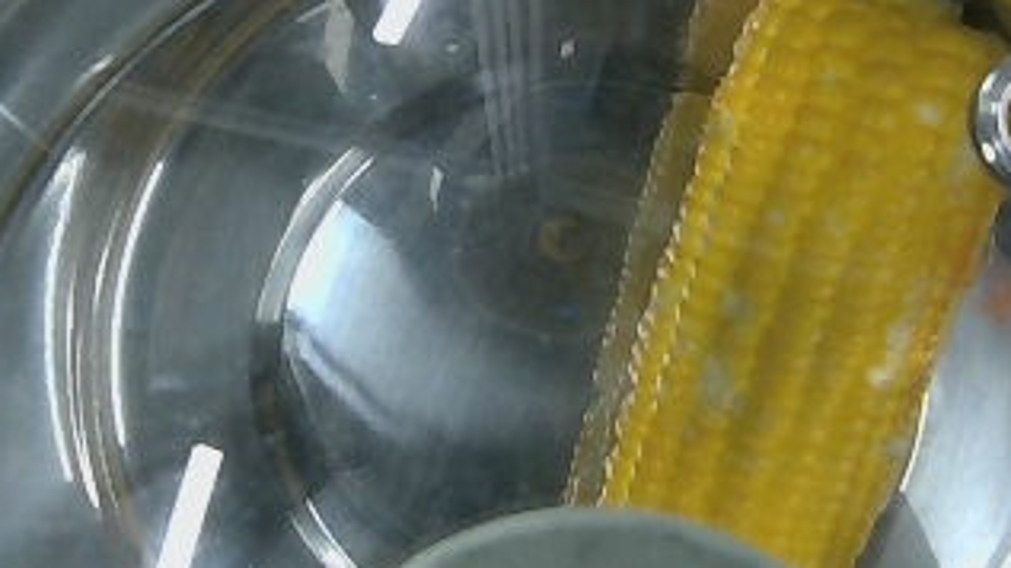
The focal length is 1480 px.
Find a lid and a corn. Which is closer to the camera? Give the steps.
Lid: at (177, 282), depth ~ 27.5 cm
Corn: at (837, 209), depth ~ 23.2 cm
Compare the depths: 23.2 < 27.5
Closer to the camera: corn
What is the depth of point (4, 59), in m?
0.194
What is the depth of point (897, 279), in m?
0.234
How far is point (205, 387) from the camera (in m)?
0.288
